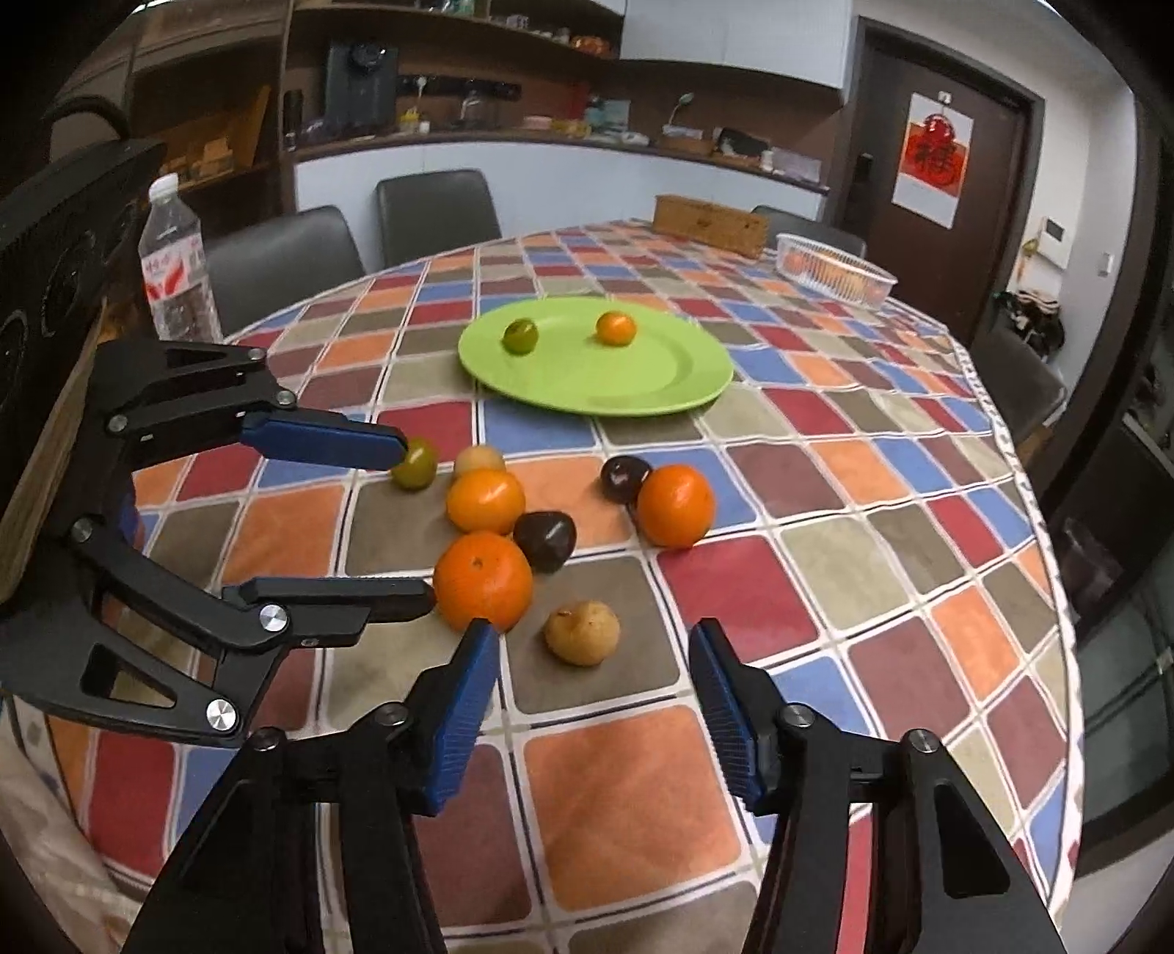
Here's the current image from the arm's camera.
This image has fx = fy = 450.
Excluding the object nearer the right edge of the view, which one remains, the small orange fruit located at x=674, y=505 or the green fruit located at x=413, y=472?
The green fruit
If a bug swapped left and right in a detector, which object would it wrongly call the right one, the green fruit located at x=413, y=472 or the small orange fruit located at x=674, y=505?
The green fruit
